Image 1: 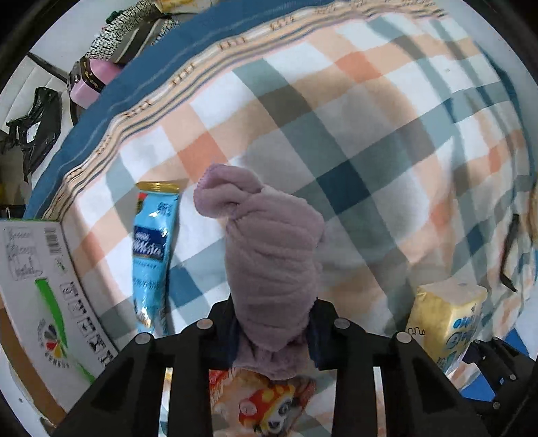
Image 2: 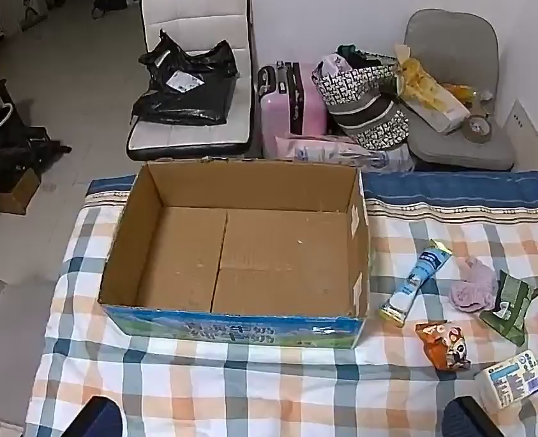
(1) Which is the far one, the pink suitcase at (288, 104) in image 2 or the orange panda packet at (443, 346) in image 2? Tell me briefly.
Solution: The farther one is the pink suitcase.
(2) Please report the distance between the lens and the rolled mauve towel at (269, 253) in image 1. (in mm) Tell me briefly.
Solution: 77 mm, roughly.
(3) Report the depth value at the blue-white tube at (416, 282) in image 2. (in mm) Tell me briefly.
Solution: I'd estimate 559 mm.
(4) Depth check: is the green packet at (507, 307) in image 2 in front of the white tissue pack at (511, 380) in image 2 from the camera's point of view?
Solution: nope
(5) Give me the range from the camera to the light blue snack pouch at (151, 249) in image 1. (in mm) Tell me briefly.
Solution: 125 mm from the camera.
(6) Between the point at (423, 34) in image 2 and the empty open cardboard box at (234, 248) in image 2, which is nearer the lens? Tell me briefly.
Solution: It looks like the empty open cardboard box at (234, 248) in image 2 is nearer.
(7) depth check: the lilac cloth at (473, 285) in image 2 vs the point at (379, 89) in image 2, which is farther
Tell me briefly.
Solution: The more distant is the point at (379, 89) in image 2.
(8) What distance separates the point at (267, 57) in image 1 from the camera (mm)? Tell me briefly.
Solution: About 127 mm.
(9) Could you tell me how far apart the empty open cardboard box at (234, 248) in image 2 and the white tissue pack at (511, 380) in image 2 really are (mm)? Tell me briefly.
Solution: I'd say 456 mm.
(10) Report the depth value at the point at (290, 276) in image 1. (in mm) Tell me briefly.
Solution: That's 78 mm.
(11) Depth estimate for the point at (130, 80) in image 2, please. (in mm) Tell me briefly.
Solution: Maybe 2341 mm.
